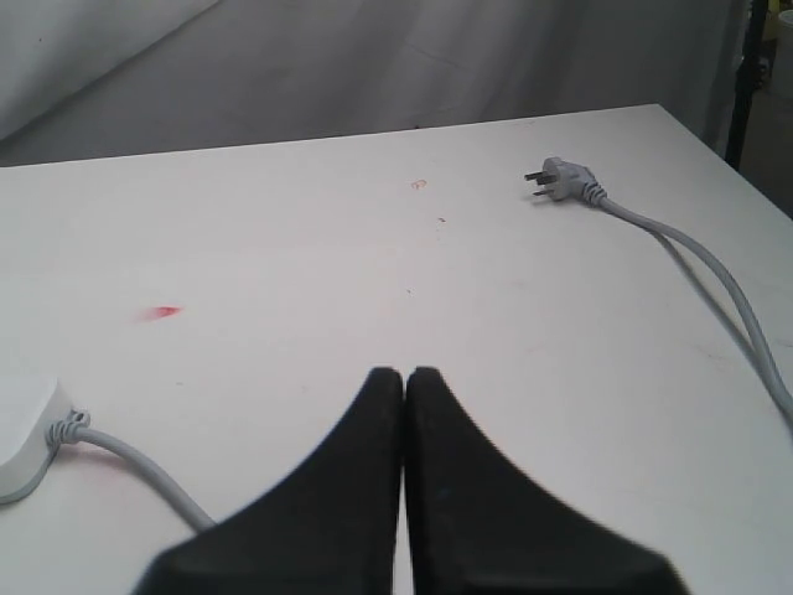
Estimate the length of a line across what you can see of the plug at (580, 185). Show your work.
Real size ~ 5.9 cm
Edge pixels: (534, 173), (605, 192)
Size in the image = sqrt((605 - 534)**2 + (192 - 173)**2) = 73 px
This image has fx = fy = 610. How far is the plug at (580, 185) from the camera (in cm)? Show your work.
Depth = focal length * real size / size in the image = 610 * 5.9 / 73 = 49.3 cm
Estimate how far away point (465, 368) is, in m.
0.366
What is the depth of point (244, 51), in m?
0.876
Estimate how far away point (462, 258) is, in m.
0.459
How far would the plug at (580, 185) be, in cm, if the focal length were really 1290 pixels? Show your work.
Depth = focal length * real size / size in the image = 1290 * 5.9 / 73 = 104.3 cm
